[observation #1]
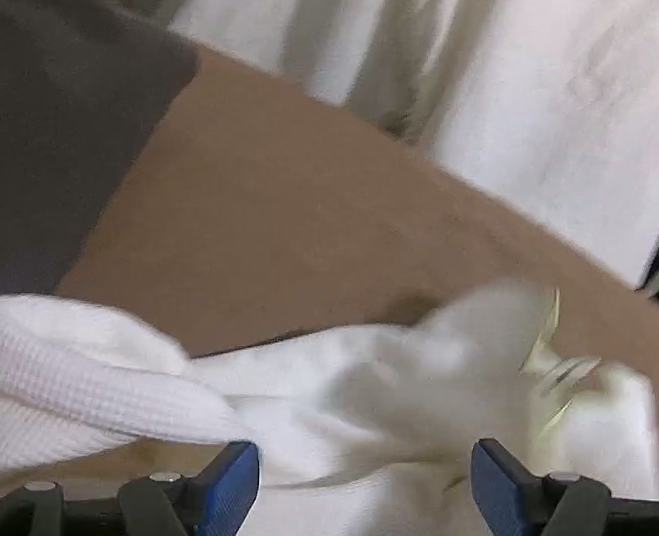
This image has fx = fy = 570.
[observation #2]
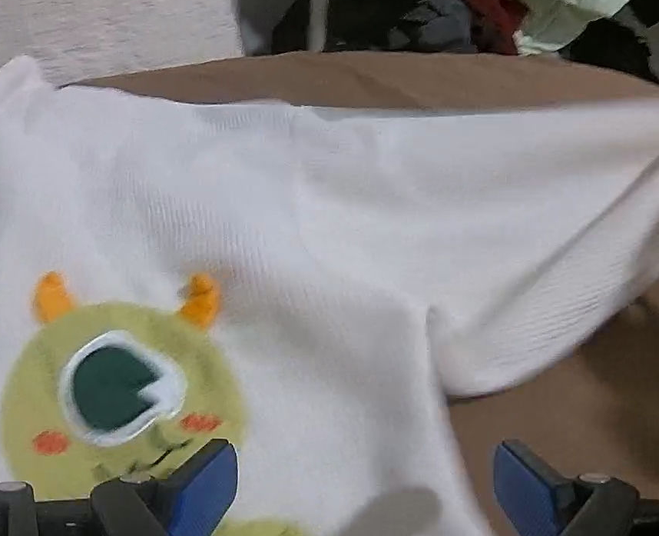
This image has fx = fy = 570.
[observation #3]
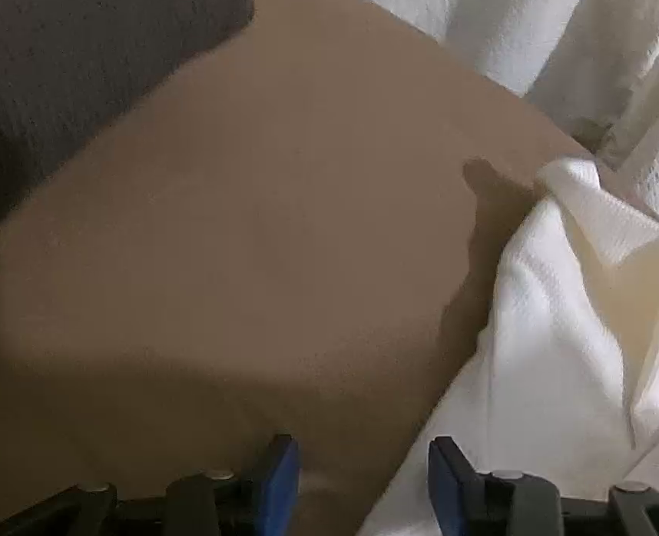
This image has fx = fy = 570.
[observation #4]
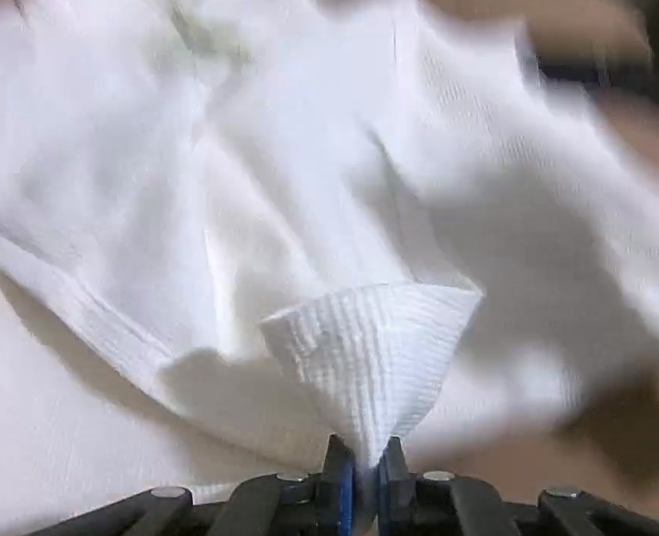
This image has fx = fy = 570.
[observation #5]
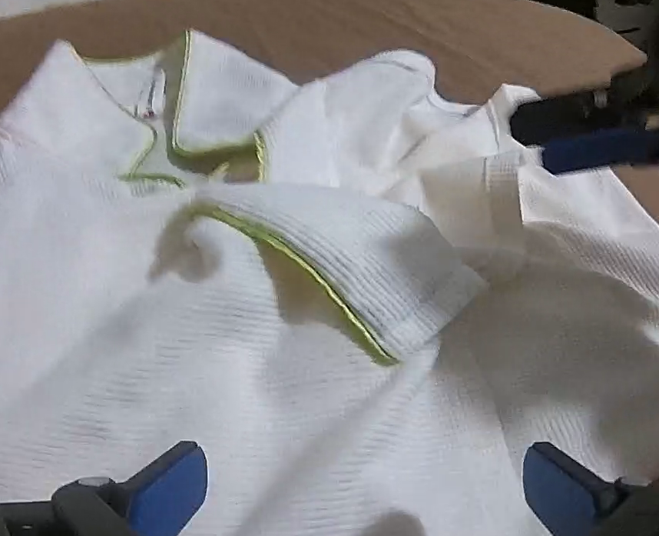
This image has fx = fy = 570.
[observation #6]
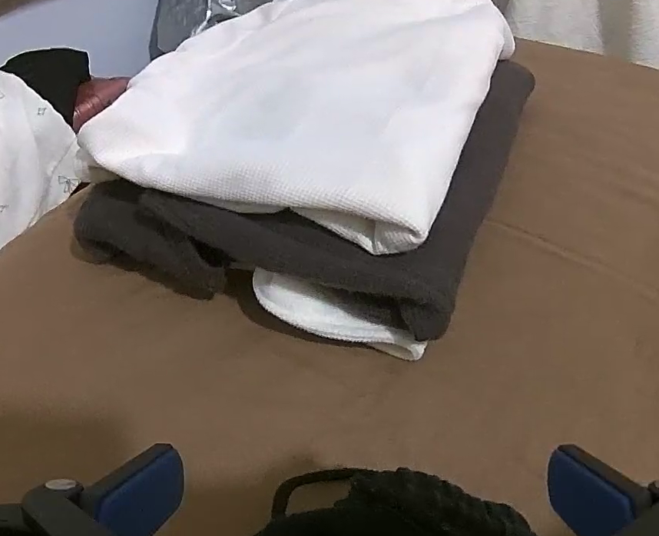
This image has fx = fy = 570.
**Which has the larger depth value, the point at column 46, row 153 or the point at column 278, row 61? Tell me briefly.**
Farther: the point at column 46, row 153

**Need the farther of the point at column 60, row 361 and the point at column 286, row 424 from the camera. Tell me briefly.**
The point at column 60, row 361 sits farther back.

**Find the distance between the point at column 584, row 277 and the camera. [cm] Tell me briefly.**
Roughly 38.8cm from the viewpoint.

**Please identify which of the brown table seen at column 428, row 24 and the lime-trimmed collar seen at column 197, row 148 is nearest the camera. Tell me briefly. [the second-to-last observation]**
The closer one is the lime-trimmed collar.

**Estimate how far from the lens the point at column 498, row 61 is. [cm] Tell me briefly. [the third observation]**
I'd say 52.0cm.

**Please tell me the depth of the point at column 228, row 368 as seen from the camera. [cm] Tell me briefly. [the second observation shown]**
Its depth is about 18.8cm.

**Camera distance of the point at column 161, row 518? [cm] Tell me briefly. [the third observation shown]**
Around 8.7cm.

